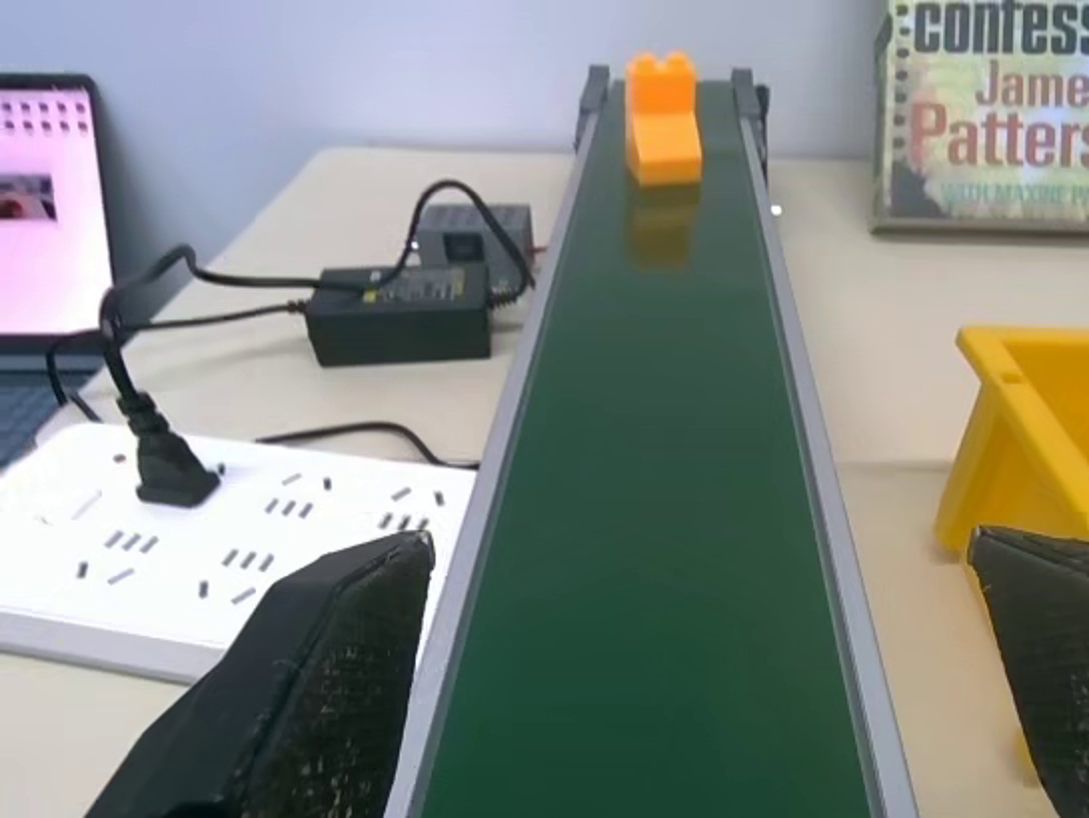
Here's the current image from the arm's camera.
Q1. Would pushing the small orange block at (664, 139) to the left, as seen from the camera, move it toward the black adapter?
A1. yes

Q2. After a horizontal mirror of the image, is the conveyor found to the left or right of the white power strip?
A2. left

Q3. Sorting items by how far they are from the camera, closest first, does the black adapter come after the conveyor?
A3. yes

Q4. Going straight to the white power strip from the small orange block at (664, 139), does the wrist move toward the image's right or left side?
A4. left

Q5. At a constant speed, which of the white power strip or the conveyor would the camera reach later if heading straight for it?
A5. the white power strip

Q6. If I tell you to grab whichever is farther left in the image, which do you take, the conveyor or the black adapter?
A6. the black adapter

